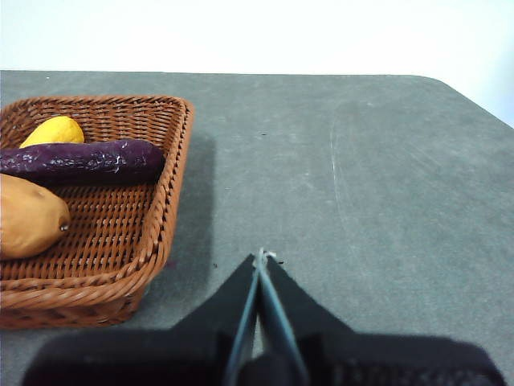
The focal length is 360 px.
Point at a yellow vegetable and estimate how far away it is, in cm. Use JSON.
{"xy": [58, 129], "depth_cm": 35.9}
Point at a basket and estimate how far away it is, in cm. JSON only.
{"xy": [86, 281], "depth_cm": 19.6}
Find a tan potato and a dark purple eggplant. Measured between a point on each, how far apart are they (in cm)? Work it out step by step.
Tan potato: pixel (34, 216), depth ≈ 25.2 cm
Dark purple eggplant: pixel (122, 161), depth ≈ 31.9 cm
Offset across the image ≈ 5.6 cm
Depth offset = 31.9 - 25.2 = 6.7 cm
Total distance = √(offset across the image² + depth offset²) = √(5.6² + 6.7²) = 8.7 cm
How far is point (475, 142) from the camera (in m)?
0.49
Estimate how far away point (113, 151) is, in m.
0.32
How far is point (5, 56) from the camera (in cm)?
66.5
